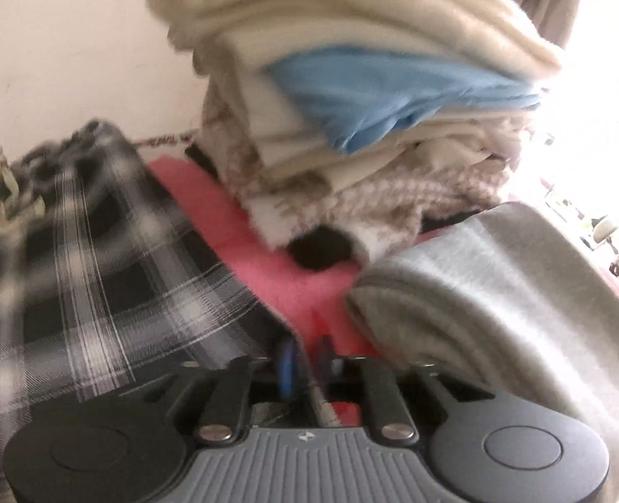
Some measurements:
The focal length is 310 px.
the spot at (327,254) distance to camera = 16.5 cm
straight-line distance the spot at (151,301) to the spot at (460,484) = 13.2 cm
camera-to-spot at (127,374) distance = 9.8 cm
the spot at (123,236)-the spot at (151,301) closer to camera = the spot at (151,301)
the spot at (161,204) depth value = 17.2 cm
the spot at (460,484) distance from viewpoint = 3.7 cm
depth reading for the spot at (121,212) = 16.1 cm
